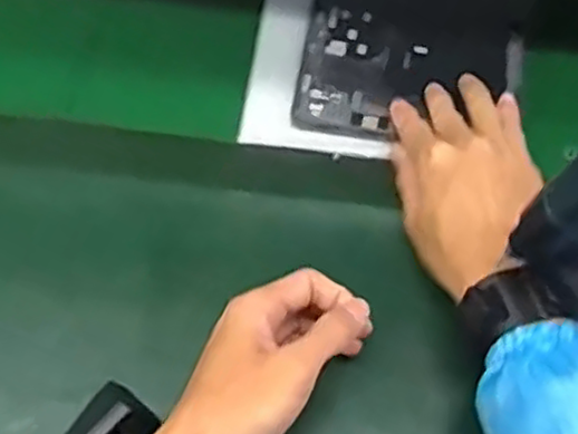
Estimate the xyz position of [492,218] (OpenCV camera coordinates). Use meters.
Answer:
(0.120, 0.001, 0.451)

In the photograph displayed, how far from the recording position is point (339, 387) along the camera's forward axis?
18.77 inches

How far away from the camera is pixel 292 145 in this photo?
55.5 centimetres

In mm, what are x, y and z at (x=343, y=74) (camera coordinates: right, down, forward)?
(42, -105, 591)

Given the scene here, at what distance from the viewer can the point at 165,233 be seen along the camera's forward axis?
0.526m

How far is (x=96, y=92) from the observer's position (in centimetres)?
58.7

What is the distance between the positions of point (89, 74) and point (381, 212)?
0.240 metres

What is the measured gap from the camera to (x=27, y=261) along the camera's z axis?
0.516 m

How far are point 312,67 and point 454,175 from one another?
0.570 ft

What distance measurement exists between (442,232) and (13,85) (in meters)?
0.334

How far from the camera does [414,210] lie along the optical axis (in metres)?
0.489

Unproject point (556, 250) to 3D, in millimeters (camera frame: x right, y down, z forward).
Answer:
(132, 16, 375)

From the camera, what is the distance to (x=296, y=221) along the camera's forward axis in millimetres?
521

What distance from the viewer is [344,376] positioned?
0.479m

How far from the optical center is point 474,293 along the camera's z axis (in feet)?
1.375

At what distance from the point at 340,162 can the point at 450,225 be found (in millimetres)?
110

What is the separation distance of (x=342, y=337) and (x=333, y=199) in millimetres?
151
